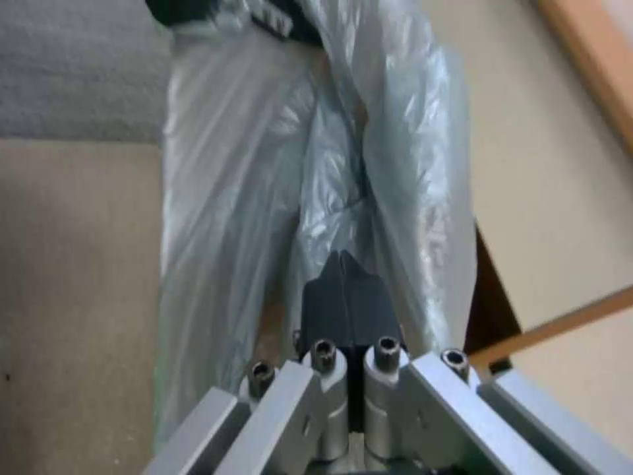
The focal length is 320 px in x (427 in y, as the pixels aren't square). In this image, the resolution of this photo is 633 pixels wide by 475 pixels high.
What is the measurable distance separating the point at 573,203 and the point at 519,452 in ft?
1.199

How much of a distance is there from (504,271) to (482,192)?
8.0 centimetres

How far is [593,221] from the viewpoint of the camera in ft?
1.058

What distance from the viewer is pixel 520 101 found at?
369 millimetres

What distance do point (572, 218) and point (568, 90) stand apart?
0.328 feet

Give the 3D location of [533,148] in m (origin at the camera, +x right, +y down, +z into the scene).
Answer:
(0.247, -0.079, 0.362)

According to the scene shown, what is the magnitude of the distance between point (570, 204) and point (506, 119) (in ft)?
0.334

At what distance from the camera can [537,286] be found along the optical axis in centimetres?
37.2

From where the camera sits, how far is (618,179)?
0.990 ft

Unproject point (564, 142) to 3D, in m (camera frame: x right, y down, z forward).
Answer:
(0.263, -0.078, 0.336)

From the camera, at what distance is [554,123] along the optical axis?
0.342 m

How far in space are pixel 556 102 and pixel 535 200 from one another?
81mm

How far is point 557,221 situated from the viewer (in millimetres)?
348

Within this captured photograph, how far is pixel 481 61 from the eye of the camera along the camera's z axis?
403 millimetres

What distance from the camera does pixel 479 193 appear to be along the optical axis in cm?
41.8

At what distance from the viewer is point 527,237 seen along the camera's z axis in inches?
14.82

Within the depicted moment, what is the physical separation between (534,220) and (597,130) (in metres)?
0.089

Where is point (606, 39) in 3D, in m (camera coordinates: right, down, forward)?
(0.274, -0.142, 0.300)
